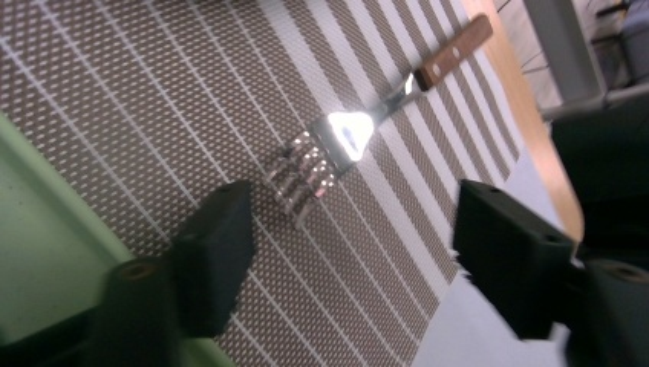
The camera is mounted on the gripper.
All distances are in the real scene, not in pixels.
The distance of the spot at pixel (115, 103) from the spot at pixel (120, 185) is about 0.023 m.
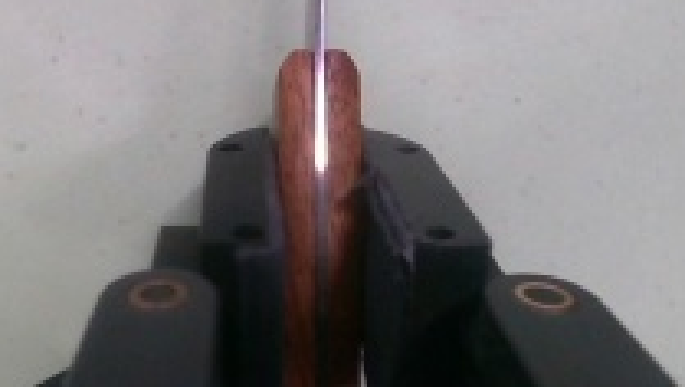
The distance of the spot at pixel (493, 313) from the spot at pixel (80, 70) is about 0.066 m.
